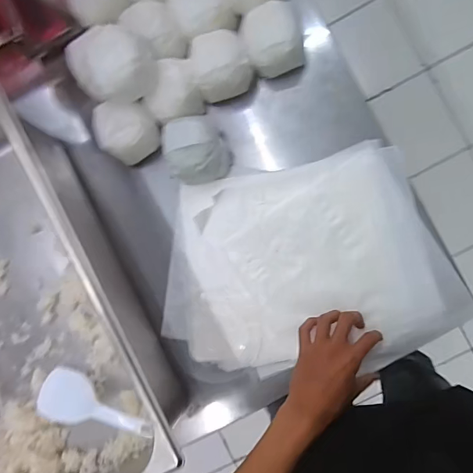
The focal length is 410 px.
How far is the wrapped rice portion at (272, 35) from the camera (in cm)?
54.9
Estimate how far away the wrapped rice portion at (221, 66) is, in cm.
55.8
